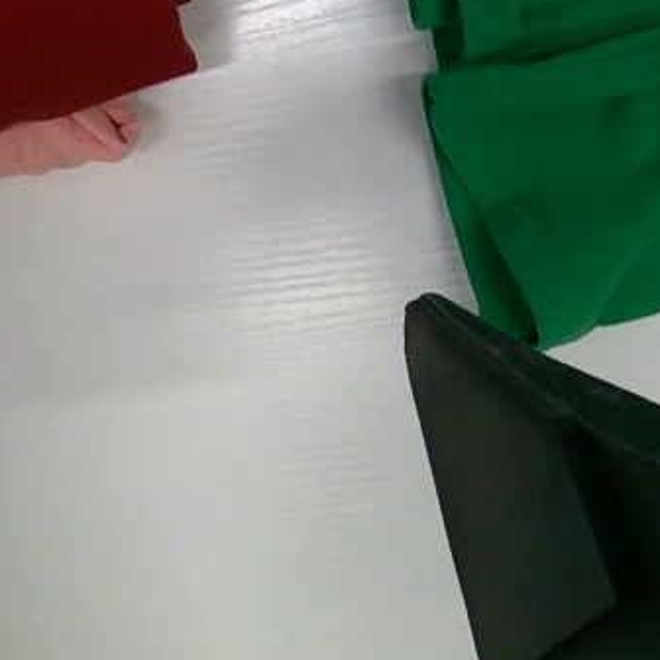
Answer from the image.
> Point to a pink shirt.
(28, 152)
